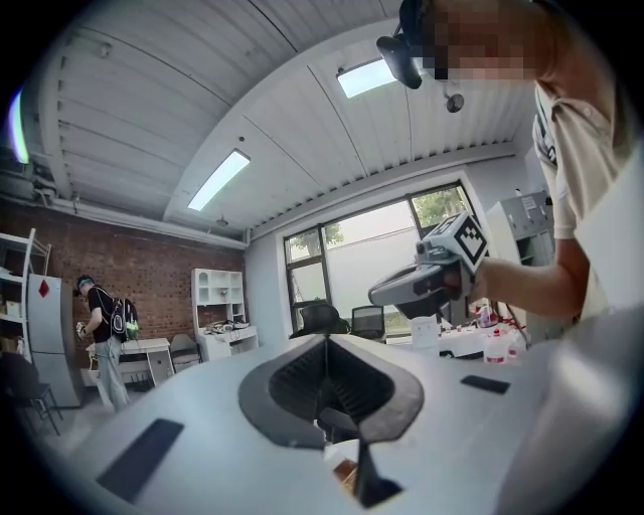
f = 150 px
- Which one is more distant from the lens: pixel (372,186) or pixel (211,225)?
- I'd go with pixel (211,225).
- What distance is pixel (309,288) from the camera at?
- Roughly 3.09 metres from the viewpoint.
- Tell me the distance from the viewpoint to pixel (211,247).
- It's about 2.95 metres away.
- What is the depth value of pixel (322,227)?
- Its depth is about 3.06 metres.
- please estimate depth for pixel (383,293)
- Close to 0.18 metres.
- need distance pixel (322,227) to pixel (211,247)
- About 2.50 metres, straight-line.
- Is pixel (193,265) more than 5 metres from where the picture was taken?
- no
